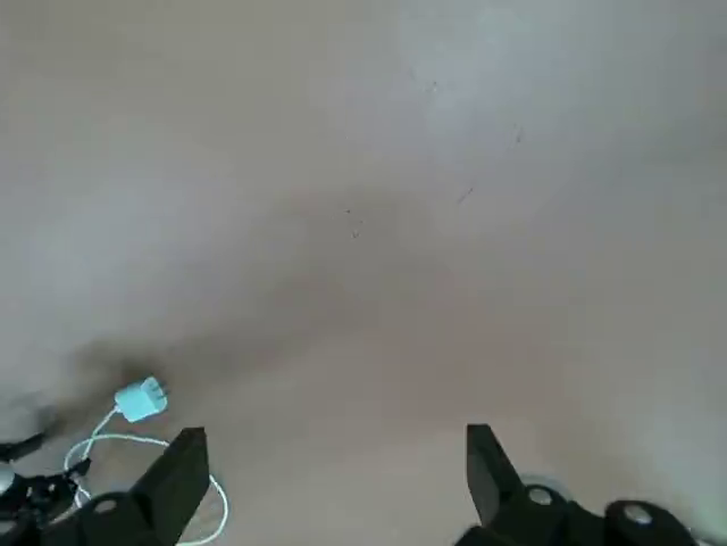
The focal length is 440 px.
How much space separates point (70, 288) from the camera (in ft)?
1.702

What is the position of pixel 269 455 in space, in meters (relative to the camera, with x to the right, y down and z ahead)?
(-0.125, 0.237, 0.575)

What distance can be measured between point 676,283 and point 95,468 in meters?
0.762

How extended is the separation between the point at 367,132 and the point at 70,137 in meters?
0.317

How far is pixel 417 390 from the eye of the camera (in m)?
0.535

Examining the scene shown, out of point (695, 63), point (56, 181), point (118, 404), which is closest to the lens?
point (695, 63)

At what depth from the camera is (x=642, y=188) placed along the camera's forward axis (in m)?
0.452

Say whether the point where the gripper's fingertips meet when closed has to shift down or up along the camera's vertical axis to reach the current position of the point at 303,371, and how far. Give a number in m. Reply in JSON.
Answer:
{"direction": "down", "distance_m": 0.063}

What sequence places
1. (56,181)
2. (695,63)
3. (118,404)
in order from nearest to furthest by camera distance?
(695,63) → (56,181) → (118,404)

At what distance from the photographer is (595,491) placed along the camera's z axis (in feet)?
1.856

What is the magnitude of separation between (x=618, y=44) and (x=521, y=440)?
0.449m

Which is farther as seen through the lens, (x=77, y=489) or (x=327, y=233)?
(x=77, y=489)

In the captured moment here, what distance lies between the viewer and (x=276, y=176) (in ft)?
1.536

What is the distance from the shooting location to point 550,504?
0.308ft

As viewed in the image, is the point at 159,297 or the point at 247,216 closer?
the point at 247,216

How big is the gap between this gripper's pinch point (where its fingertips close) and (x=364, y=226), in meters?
0.341

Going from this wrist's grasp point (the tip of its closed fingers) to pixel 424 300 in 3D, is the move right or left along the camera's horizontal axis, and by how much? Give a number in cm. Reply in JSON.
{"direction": "right", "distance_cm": 7.6}

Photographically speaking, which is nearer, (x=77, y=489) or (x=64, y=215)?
(x=64, y=215)

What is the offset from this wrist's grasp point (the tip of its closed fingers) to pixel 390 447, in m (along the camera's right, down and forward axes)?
(0.041, 0.166, 0.405)

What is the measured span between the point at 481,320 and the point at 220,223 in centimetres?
31.2

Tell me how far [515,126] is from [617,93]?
101 mm

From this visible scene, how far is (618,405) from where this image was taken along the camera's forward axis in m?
0.528

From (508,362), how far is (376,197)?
24.8 cm

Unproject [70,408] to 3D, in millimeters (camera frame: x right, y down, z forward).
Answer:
(-383, 175, 568)

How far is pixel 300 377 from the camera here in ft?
1.764

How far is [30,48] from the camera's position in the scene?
0.443 m

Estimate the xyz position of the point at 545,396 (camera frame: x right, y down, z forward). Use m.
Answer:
(0.218, 0.146, 0.528)
